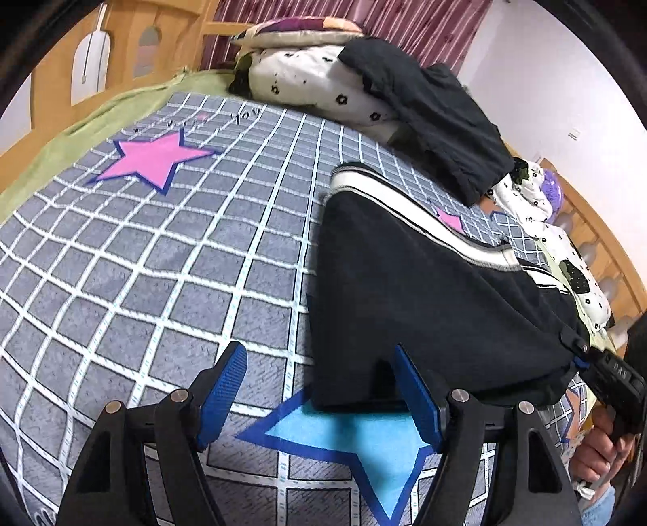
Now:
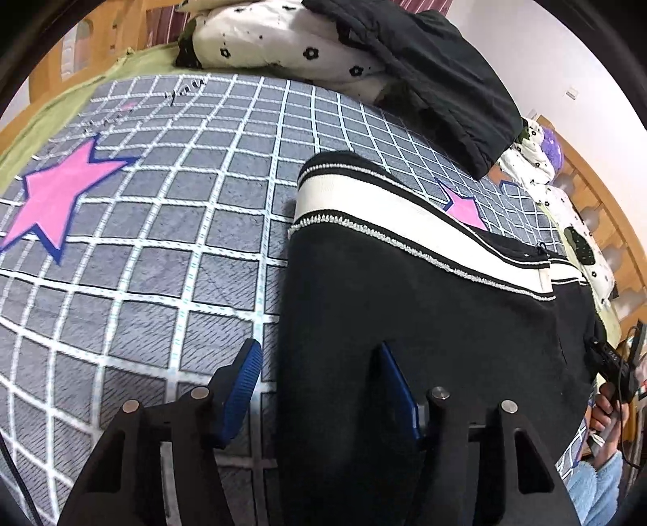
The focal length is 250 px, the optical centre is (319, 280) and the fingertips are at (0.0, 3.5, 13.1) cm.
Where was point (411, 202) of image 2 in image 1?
[407, 199]
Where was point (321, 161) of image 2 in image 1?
[345, 166]
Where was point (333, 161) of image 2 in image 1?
[353, 166]
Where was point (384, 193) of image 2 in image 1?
[385, 190]
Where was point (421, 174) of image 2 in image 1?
[416, 195]
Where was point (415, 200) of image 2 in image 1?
[409, 199]
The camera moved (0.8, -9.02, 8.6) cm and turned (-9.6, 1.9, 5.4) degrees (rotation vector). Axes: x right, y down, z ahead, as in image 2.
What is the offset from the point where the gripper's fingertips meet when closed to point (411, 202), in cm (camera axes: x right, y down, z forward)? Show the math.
Same point in image 1: (407, 199)
Lens distortion: too large to triangulate
Depth by eye ≈ 14.8 cm
Right of the camera ≈ 5.9 cm
Down from the camera ≈ -5.1 cm
From the fingertips = (right, down, depth) - fingertips = (5.9, -5.1, 14.8) - (0.0, 3.5, 13.1) = (5.9, -8.6, 1.7) cm
Would closing now pinch that exact spot? no
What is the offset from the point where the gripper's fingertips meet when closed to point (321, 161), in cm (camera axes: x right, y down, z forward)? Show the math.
Same point in image 1: (345, 166)
Lens distortion: too large to triangulate
Depth by eye ≈ 13.9 cm
Right of the camera ≈ 0.1 cm
Down from the camera ≈ -7.2 cm
From the fingertips = (right, down, depth) - fingertips = (0.1, -7.2, 13.9) - (0.0, 3.5, 13.1) = (0.1, -10.7, 0.8) cm
Would closing now pinch that exact spot? no
